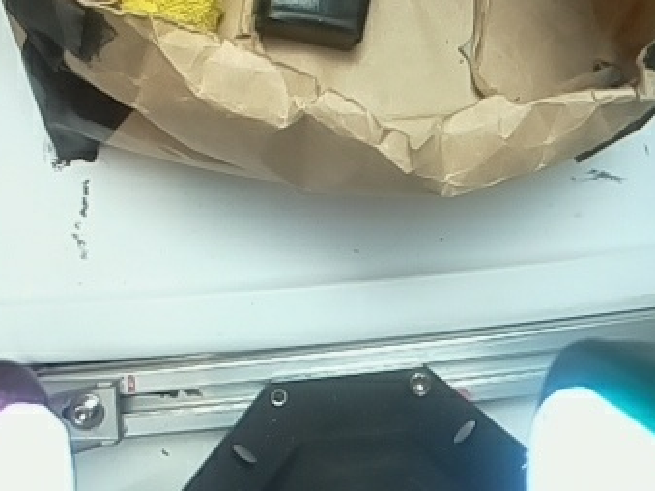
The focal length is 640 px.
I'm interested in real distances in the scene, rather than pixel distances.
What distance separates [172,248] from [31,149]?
0.264ft

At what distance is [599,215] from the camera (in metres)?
0.29

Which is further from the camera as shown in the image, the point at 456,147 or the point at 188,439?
the point at 188,439

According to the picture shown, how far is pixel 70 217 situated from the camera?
0.928 feet

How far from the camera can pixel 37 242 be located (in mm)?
282

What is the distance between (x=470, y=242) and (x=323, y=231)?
6.6 centimetres

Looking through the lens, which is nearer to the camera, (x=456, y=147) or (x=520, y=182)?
(x=456, y=147)

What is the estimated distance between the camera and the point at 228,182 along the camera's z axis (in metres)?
0.28

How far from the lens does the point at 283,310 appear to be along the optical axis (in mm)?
288

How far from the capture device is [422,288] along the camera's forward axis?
0.29 m

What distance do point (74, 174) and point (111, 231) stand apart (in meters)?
0.03

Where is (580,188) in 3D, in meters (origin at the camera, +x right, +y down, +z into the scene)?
(0.115, -0.025, 0.294)

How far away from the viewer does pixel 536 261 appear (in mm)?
293

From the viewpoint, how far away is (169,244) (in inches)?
11.22

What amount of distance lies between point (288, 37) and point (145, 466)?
202mm

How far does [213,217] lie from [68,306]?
77 millimetres

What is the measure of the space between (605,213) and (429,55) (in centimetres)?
10.7

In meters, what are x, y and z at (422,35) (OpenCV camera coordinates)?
(0.044, -0.096, 0.290)

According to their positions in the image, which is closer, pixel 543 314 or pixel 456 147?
pixel 456 147

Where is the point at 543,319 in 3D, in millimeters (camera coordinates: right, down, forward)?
(97, 33, 295)

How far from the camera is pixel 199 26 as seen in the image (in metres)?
0.26
